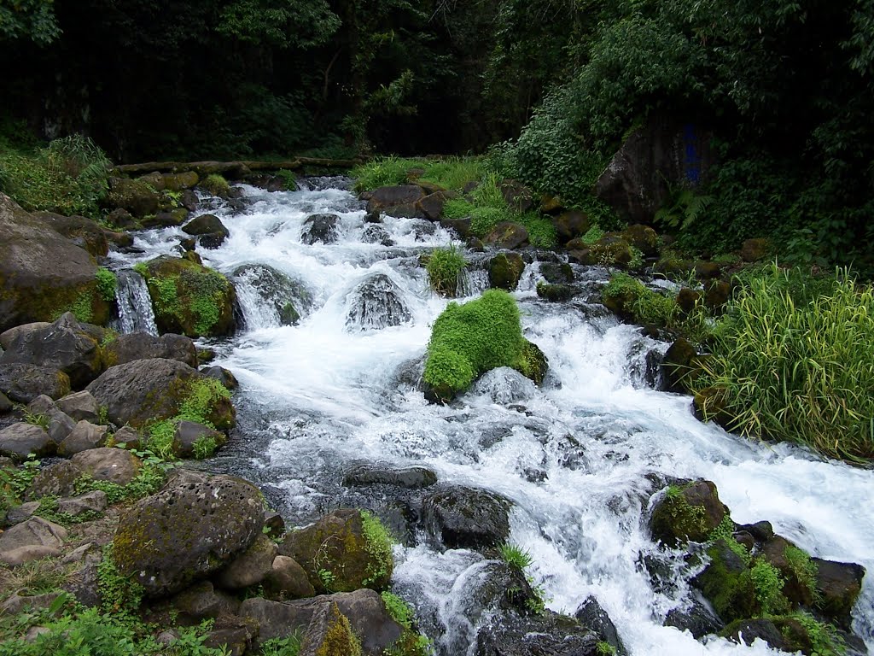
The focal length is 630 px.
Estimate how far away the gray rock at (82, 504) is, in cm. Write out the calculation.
Opposite edges: (57, 507), (107, 500)
Actual span ≈ 34.6 cm
Span in pixels = sqrt((107 - 57)^2 + (507 - 500)^2) = 50 px
Distance = focal length * actual span / span in pixels = 630 * 34.6 / 50 = 436.0 cm
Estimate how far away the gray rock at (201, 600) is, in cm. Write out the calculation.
Opposite edges: (173, 607), (235, 598)
Actual span ≈ 35.3 cm
Span in pixels = sqrt((235 - 173)^2 + (607 - 598)^2) = 63 px
Distance = focal length * actual span / span in pixels = 630 * 35.3 / 63 = 353.0 cm
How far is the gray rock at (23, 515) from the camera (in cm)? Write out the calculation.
Opposite edges: (5, 519), (40, 506)
Actual span ≈ 24.0 cm
Span in pixels = sqrt((40 - 5)^2 + (519 - 506)^2) = 37 px
Distance = focal length * actual span / span in pixels = 630 * 24.0 / 37 = 408.6 cm
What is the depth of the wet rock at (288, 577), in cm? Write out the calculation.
Opposite edges: (263, 585), (313, 585)
Actual span ≈ 31.1 cm
Span in pixels = 313 - 263 = 50 px
Distance = focal length * actual span / span in pixels = 630 * 31.1 / 50 = 391.9 cm
